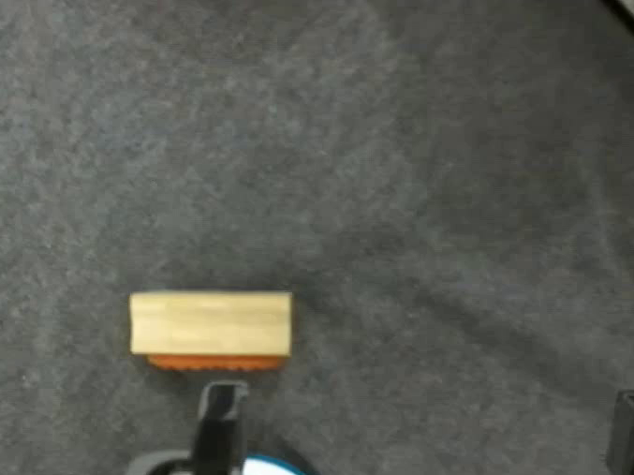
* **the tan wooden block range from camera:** 23 centimeters
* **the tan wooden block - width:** 2 centimeters
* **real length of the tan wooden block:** 5 centimeters
